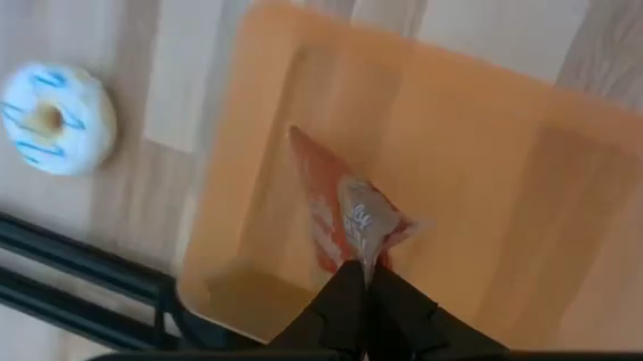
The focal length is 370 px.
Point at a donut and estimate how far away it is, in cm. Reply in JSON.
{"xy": [56, 109], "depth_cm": 26.2}
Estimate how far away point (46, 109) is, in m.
0.263
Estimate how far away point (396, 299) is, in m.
0.077
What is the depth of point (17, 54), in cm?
28.1
